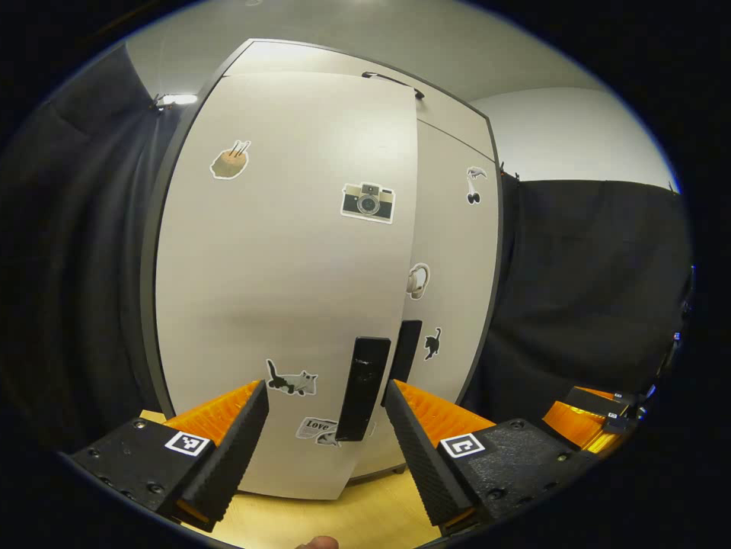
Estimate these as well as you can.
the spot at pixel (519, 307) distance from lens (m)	0.854
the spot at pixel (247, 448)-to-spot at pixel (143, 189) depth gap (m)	0.437
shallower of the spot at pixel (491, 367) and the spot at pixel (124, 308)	spot at pixel (124, 308)
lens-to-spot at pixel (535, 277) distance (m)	0.858
